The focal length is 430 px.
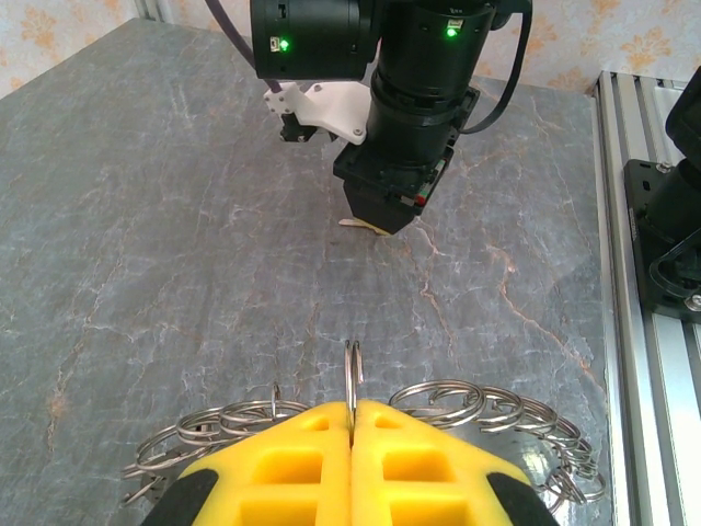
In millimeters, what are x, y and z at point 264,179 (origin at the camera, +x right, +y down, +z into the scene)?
(-83, -87, 443)

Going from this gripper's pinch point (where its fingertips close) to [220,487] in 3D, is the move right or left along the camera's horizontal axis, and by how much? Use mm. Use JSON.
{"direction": "left", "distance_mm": 19}

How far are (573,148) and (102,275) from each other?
19.65 inches

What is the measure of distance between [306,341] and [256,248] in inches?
4.13

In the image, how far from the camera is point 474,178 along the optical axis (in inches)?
17.67

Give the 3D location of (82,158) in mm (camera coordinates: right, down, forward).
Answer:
(-283, -114, 461)

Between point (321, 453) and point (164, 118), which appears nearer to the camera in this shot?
point (321, 453)

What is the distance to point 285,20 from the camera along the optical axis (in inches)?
8.04

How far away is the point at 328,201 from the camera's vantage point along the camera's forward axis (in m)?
0.422

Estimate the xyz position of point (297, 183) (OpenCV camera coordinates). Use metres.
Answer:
(-0.049, -0.082, 0.438)

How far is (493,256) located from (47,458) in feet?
1.184

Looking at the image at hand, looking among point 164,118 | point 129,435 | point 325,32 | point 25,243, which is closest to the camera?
point 325,32

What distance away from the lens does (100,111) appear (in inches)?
20.45

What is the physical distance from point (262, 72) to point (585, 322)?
0.977ft

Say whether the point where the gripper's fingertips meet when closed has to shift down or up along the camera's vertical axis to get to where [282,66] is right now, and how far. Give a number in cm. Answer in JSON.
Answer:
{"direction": "up", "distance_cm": 13.6}

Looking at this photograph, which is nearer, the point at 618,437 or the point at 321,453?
the point at 321,453

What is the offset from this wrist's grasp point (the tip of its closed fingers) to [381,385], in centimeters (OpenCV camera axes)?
(2.5, 5.1, 21.0)

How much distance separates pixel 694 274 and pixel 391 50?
312 millimetres

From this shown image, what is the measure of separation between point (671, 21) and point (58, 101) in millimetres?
774

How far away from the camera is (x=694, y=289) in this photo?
0.343 m

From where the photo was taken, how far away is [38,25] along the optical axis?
577mm

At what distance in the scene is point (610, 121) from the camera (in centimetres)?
51.9

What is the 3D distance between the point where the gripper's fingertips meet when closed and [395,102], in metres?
0.210

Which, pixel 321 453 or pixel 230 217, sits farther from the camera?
pixel 230 217

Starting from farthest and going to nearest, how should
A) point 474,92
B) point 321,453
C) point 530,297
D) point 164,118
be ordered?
point 164,118, point 530,297, point 474,92, point 321,453

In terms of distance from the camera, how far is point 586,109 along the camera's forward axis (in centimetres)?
53.7

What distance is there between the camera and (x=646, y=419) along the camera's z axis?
0.958 feet
